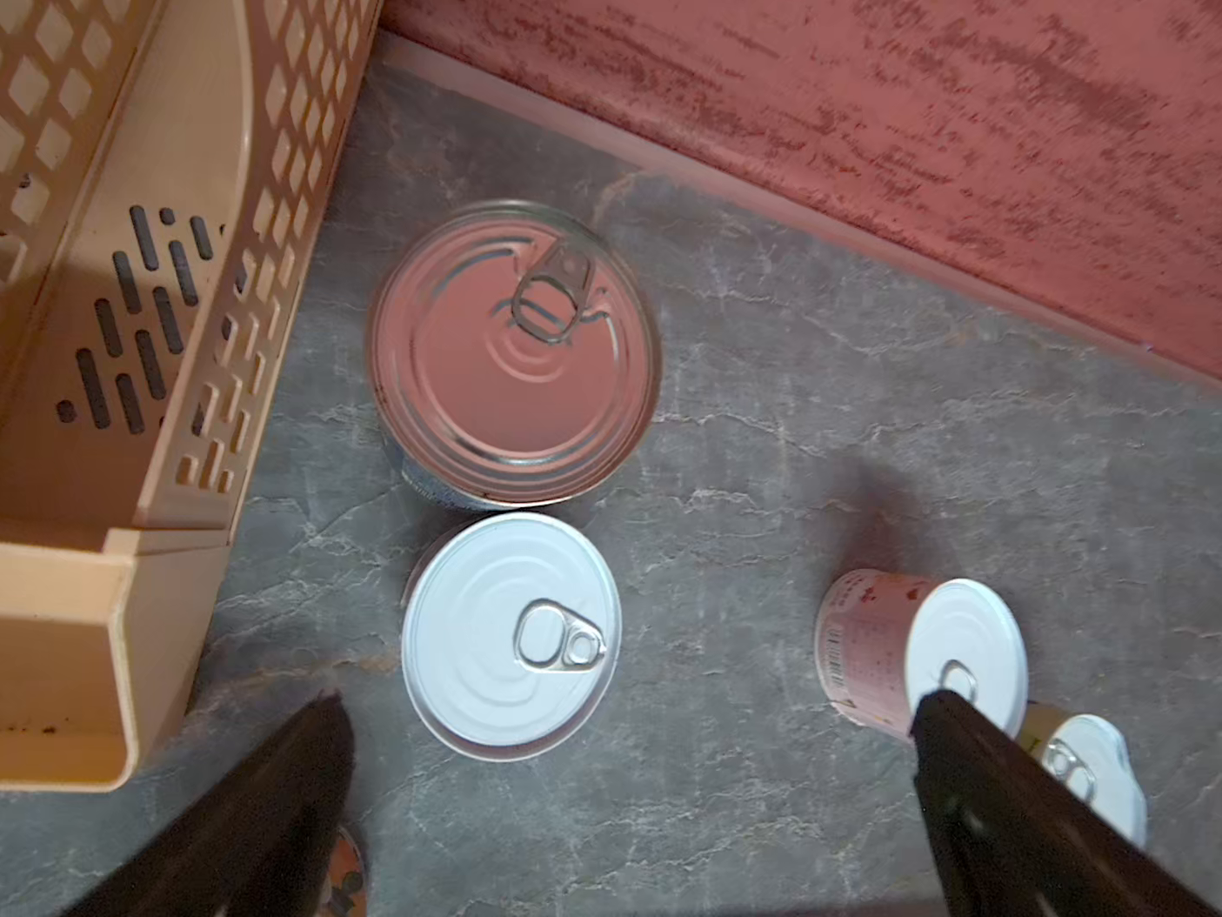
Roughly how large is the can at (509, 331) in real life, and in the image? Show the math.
Real size ≈ 8.5 cm
Opposite edges: (486, 202), (541, 505)
Size in the image = √((541 - 486)² + (505 - 202)²) = 308 px
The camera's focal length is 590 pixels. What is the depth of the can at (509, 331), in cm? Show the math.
Depth = focal length × real size / size in the image = 590 × 8.5 / 308 = 16.3 cm
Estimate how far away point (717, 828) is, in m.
0.274
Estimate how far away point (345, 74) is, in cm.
25.7
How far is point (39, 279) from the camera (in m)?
0.211
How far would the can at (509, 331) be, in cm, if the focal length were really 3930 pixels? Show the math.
Depth = focal length × real size / size in the image = 3930 × 8.5 / 308 = 108.5 cm
